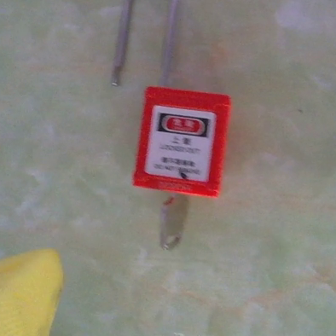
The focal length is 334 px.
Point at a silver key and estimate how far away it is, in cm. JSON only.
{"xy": [172, 225], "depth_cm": 16.3}
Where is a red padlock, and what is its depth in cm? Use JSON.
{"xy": [182, 142], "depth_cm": 14.5}
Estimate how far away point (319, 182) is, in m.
0.160
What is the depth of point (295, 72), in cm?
16.4
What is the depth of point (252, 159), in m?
0.163
